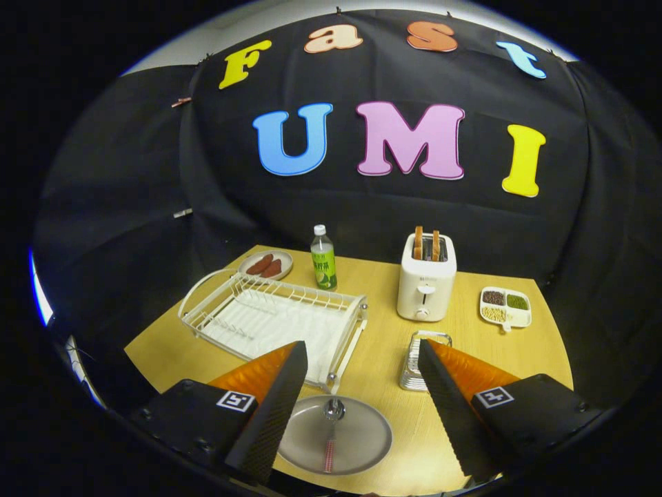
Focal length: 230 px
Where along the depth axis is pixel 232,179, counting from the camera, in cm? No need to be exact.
The depth is 88 cm.

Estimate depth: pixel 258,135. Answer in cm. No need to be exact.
Estimated at 75 cm.

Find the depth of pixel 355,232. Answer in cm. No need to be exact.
Pixel 355,232 sits about 82 cm away.

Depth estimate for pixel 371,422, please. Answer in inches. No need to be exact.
Estimated at 10 in.

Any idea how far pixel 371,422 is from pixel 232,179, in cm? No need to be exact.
103 cm

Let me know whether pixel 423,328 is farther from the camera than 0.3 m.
yes

